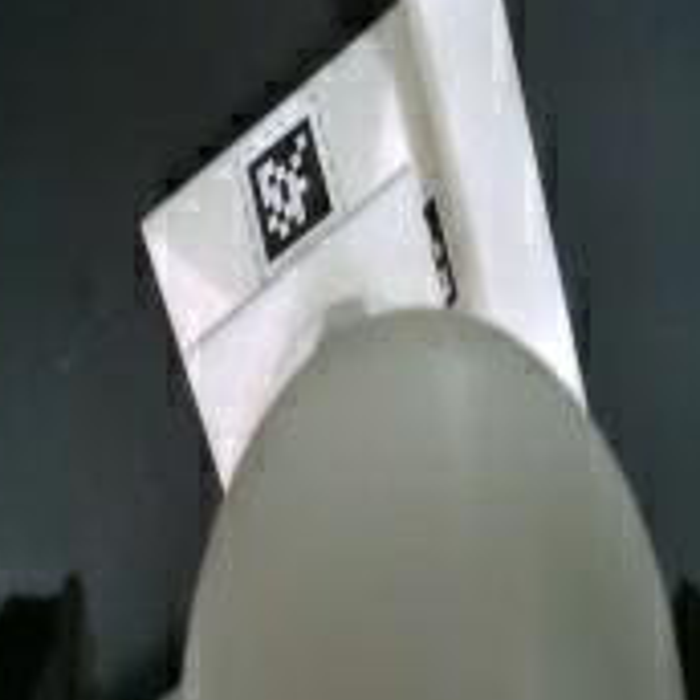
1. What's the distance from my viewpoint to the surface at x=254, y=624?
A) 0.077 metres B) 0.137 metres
A) 0.077 metres
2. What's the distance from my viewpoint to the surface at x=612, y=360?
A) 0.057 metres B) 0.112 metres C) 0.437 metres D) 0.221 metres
D) 0.221 metres
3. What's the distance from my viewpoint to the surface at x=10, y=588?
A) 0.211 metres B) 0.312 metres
A) 0.211 metres
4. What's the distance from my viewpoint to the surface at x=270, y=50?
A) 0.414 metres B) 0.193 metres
B) 0.193 metres
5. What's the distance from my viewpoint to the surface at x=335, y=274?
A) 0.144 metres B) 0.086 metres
A) 0.144 metres
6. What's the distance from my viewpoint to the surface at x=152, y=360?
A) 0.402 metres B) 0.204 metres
B) 0.204 metres
